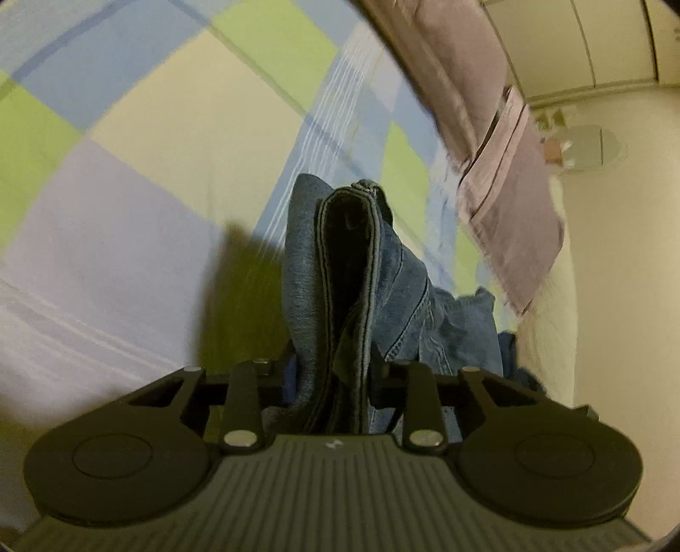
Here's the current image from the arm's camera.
<question>Tell me how far into the scene point 292,19 sits, measured from the camera. Round it. Don't use digits.</question>
<answer>twenty-nine centimetres</answer>
<question>Tell me how far into the scene point 278,262 sits, measured from the camera. Round it. Don't use digits.</question>
<answer>twenty-five centimetres</answer>
<question>Tell me how far into the scene point 587,331 sits, measured from the camera. Round it. Don't use digits.</question>
<answer>one hundred nine centimetres</answer>
<question>Tell me how far into the scene point 598,378 sits, measured from the camera. Round it. Don't use digits.</question>
<answer>ninety-seven centimetres</answer>
<question>Tell me how far into the scene point 268,42 sits, measured from the camera. Round it. Don't use digits.</question>
<answer>twenty-six centimetres</answer>
<question>Tell me how far into the scene point 134,354 sits, measured from the camera. Round it. Don't use digits.</question>
<answer>fifteen centimetres</answer>
